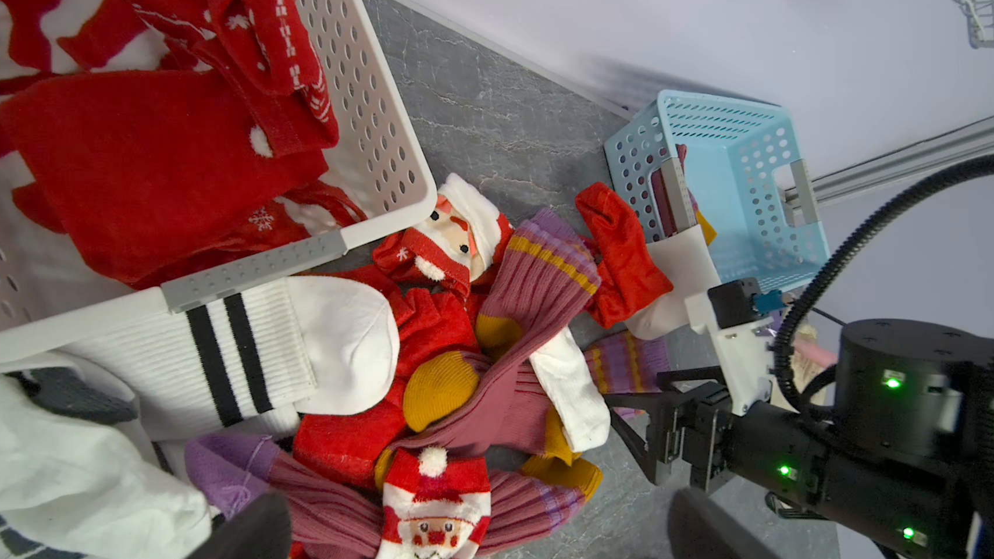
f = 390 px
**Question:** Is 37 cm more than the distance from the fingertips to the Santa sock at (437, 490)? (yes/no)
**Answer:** Yes.

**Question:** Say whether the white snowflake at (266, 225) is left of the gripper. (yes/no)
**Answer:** Yes.

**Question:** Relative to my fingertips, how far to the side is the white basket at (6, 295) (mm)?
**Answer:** 209 mm left or so.

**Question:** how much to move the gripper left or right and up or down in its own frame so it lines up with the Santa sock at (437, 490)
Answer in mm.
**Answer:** Move the gripper 22 mm left and 139 mm down.

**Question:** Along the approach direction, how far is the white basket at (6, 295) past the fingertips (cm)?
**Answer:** About 9.5 cm.

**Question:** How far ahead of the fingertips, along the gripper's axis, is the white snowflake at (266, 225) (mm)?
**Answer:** The white snowflake at (266, 225) is 170 mm ahead.

